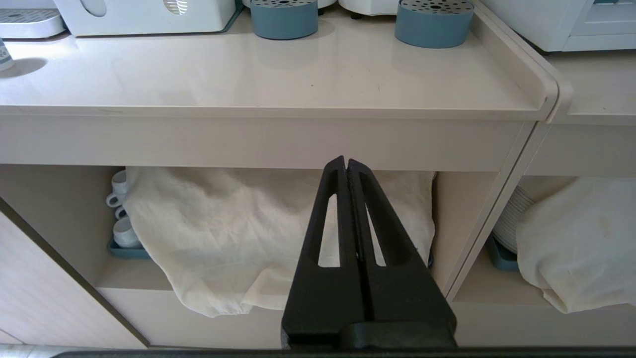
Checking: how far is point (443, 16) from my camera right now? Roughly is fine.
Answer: 487 mm
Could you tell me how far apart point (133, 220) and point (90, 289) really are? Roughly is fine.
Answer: 202 mm
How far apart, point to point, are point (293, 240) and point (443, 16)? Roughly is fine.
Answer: 498 mm
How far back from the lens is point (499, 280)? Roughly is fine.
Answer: 753 mm
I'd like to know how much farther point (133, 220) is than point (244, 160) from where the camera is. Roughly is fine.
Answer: 279 mm
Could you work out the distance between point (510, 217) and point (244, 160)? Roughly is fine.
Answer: 607 mm
